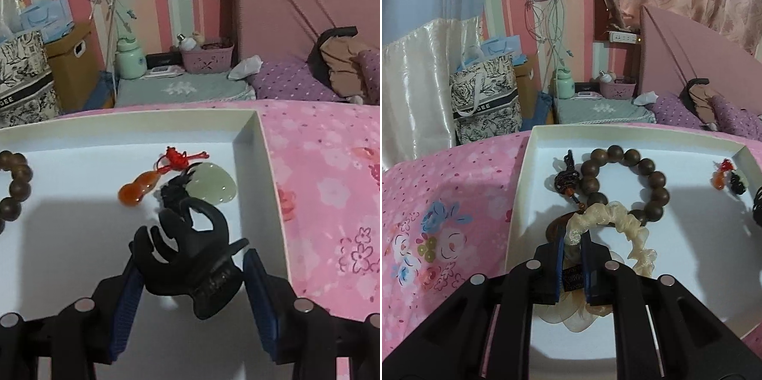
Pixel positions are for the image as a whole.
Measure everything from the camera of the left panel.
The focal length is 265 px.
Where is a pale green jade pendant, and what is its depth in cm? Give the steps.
Pixel: (213, 184)
Edges: (190, 175), (237, 193)
Apparent size = sqrt((237 - 190)^2 + (193 - 175)^2) = 50 px
Actual size ≈ 3.4 cm
Distance = focal length * actual size / apparent size = 265 * 3.4 / 50 = 18.0 cm
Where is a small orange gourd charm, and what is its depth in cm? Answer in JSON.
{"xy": [140, 185], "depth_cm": 18.7}
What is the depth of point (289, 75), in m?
0.773
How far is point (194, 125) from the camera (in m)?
0.207
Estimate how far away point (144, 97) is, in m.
0.836
